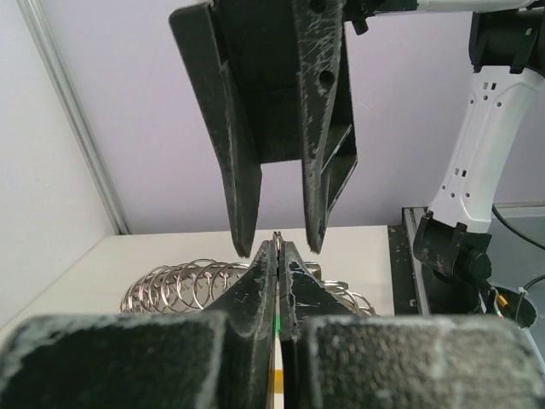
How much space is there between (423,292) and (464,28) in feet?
1.530

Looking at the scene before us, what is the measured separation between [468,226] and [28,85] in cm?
85.2

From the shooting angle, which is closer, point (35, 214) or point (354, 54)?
point (354, 54)

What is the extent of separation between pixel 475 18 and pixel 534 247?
0.420 m

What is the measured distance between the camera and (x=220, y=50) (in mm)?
181

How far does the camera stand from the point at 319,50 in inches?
6.50

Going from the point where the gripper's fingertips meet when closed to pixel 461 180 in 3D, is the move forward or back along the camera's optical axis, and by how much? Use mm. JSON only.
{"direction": "forward", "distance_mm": 288}

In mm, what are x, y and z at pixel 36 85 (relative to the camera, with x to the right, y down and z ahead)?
(-495, -249, 781)

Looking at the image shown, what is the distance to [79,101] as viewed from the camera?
0.864 m

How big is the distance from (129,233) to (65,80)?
403 millimetres

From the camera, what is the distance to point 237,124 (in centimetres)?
18.8

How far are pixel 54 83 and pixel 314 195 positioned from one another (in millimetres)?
868

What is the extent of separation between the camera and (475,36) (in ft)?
1.324

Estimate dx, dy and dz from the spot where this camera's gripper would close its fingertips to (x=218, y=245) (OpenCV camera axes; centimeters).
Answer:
(-12.1, 7.3, 66.6)

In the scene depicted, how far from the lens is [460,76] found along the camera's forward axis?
0.670 metres

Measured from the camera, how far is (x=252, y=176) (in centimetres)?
20.3

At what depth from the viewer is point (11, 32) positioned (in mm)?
733

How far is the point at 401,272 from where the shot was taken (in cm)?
62.4

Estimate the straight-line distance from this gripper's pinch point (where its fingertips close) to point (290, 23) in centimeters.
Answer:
11.2

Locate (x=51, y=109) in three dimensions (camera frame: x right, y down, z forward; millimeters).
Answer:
(-484, -208, 816)

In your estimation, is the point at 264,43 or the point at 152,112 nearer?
the point at 264,43

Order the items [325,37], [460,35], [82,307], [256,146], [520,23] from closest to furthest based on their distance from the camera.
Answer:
[325,37], [256,146], [520,23], [460,35], [82,307]

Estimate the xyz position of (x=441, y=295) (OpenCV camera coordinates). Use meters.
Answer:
(0.234, 0.125, 0.497)

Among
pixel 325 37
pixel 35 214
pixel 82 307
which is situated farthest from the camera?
pixel 35 214

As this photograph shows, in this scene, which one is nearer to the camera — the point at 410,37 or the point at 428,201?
the point at 410,37

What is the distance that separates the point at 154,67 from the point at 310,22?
0.715 metres

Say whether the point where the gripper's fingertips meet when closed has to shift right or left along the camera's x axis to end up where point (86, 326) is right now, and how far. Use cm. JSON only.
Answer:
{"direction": "left", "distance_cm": 2.0}
